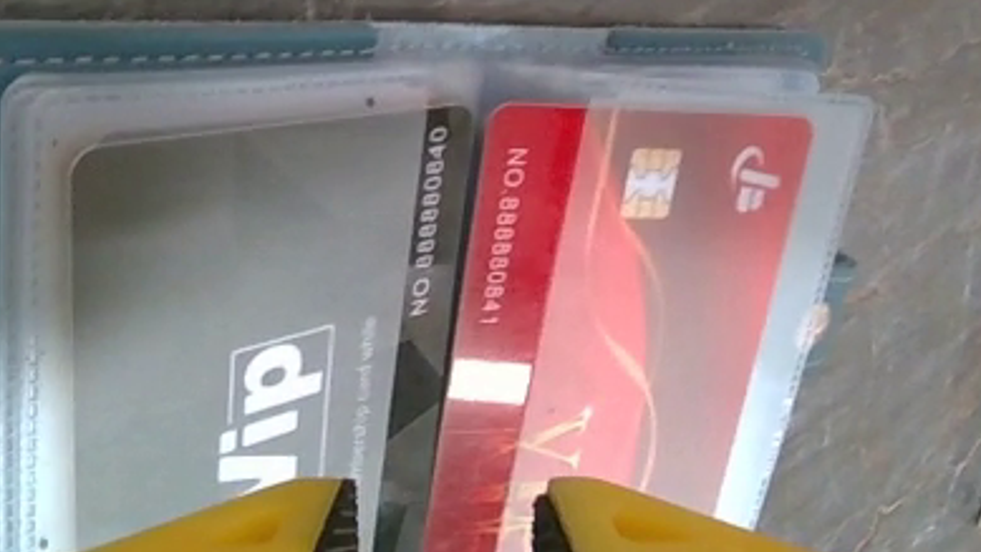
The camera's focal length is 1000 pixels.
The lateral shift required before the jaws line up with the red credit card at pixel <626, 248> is 27 mm to the right.
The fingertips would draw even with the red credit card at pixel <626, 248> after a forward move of 58 mm.
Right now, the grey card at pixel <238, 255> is 40 mm from the gripper tips.
